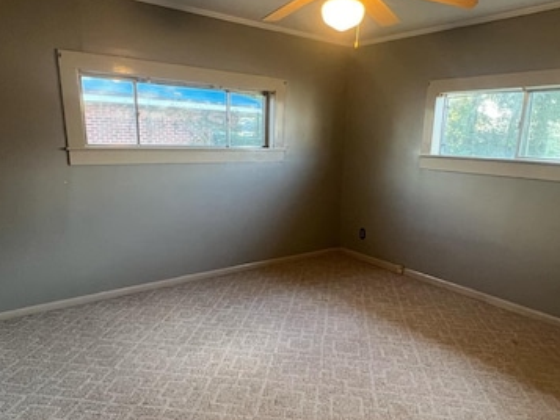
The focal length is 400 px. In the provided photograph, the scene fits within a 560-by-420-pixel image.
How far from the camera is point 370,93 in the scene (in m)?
4.55

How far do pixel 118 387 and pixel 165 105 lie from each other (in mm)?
2405

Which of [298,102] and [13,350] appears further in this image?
[298,102]

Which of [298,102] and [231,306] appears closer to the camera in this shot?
[231,306]

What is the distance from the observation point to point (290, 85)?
4.36 meters

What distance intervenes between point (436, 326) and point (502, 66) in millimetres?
2236

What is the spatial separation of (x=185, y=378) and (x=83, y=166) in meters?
1.92

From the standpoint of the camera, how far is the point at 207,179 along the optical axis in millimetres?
3963

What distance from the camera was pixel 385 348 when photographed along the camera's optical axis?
110 inches

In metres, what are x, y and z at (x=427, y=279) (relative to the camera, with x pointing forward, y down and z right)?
(4.12, 0.74, 1.55)

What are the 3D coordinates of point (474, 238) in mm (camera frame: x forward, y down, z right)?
(3722, 287, 1831)

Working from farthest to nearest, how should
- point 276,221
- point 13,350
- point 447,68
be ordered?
point 276,221, point 447,68, point 13,350

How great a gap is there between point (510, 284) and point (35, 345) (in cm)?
379

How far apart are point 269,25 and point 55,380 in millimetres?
3475

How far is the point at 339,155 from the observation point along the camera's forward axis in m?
4.90

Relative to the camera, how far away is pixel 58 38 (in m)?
3.11

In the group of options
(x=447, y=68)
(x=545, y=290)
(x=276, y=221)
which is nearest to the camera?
(x=545, y=290)

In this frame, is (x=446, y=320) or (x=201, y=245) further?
(x=201, y=245)

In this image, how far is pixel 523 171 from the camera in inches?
131

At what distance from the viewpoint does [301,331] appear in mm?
3033

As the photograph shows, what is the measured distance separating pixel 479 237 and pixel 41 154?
375 cm

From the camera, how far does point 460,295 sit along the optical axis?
3.80 m

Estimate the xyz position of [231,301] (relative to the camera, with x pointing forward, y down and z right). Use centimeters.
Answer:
(357, 84, -43)
